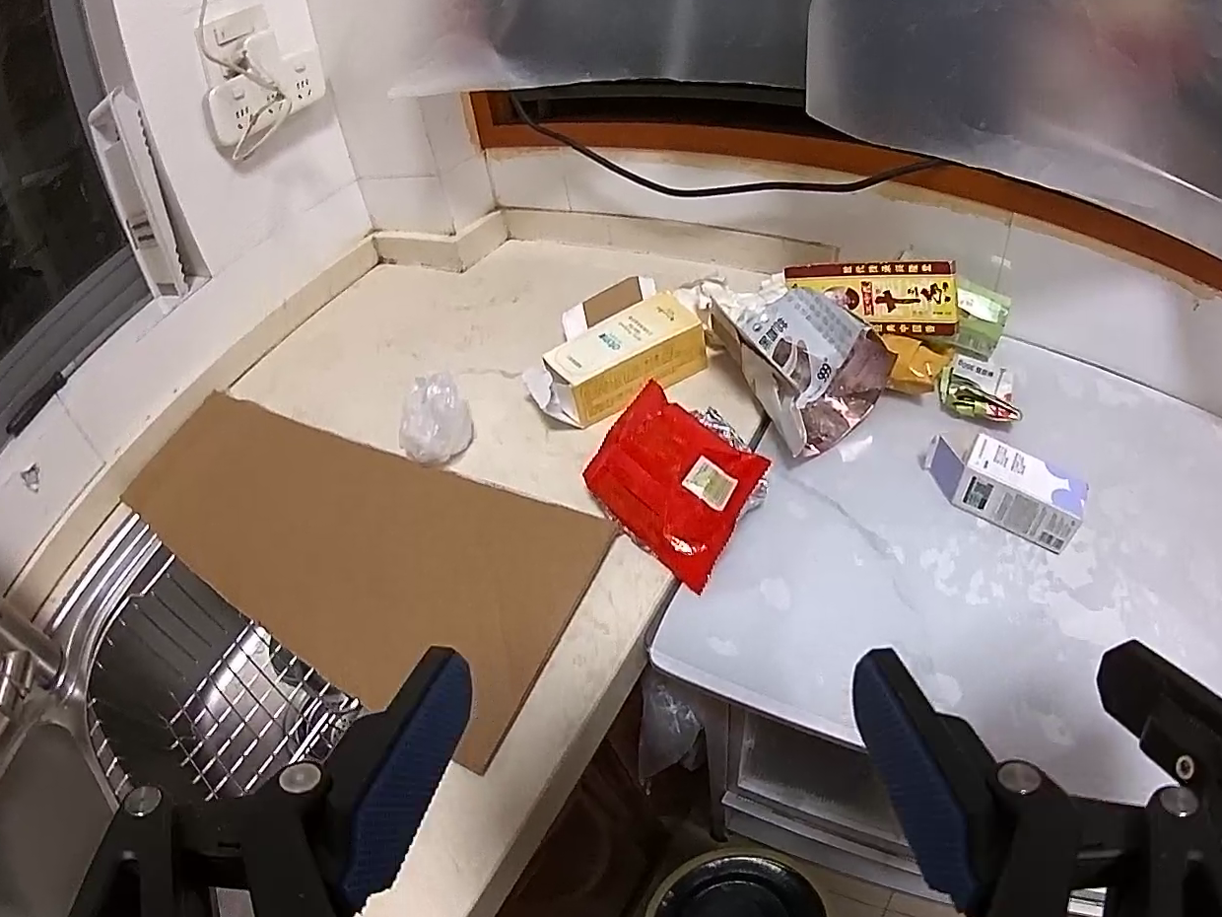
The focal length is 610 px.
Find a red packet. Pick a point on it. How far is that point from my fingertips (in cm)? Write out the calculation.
Where the fingertips would meet: at (667, 646), depth ≈ 13.1 cm
Red packet: at (679, 481), depth ≈ 36.1 cm
Forward = object depth - fingertip depth = 36.1 - 13.1 = 23.0 cm
Right of the fingertips ≈ 0.7 cm
Down from the fingertips ≈ -3.9 cm
Distance = √(forward² + right² + down²) = √(23.0² + 0.7² + (-3.9)²) = 23.3 cm
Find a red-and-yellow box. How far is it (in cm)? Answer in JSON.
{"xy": [881, 302], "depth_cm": 48.2}
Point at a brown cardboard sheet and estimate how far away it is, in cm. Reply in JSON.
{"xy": [369, 548], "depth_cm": 39.4}
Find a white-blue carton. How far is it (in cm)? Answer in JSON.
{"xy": [1014, 491], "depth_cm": 36.3}
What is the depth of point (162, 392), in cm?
54.5
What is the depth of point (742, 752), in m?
0.507
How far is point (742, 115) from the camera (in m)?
0.531
